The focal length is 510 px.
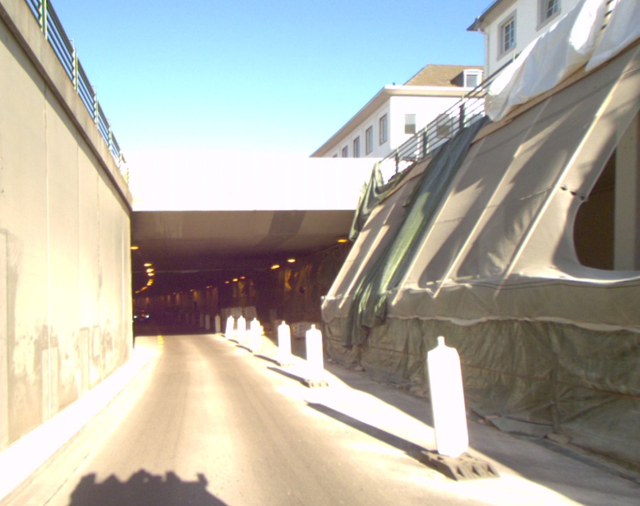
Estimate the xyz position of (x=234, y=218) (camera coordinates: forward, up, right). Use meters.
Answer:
(18.59, 1.24, -3.25)

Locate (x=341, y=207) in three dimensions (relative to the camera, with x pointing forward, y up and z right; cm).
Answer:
(1851, 149, 51)

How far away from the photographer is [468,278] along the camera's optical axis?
29.1 ft

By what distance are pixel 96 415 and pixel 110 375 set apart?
430cm

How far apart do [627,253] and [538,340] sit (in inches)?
125

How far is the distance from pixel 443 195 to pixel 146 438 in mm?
8450

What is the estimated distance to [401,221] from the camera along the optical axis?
47.8 feet

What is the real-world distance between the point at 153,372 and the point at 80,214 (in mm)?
6657

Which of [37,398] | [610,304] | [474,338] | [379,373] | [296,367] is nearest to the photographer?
[610,304]

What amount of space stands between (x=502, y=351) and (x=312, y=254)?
20.9 m

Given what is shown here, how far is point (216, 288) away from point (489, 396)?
193ft

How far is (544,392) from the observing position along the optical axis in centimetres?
675

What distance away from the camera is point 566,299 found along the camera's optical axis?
607cm

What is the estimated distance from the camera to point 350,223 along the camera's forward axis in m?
19.4

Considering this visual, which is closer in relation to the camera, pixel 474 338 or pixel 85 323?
pixel 474 338

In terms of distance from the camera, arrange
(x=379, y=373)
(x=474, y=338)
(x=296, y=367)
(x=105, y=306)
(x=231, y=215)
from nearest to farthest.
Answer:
(x=474, y=338), (x=105, y=306), (x=379, y=373), (x=296, y=367), (x=231, y=215)

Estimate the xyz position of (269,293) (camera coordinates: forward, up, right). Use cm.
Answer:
(3918, -308, -417)

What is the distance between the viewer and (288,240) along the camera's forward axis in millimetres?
20989

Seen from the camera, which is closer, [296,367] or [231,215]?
[296,367]

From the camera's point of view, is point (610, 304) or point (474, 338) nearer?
point (610, 304)

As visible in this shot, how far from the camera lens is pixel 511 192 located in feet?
30.1

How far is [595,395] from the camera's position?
588cm

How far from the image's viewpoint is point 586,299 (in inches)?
224
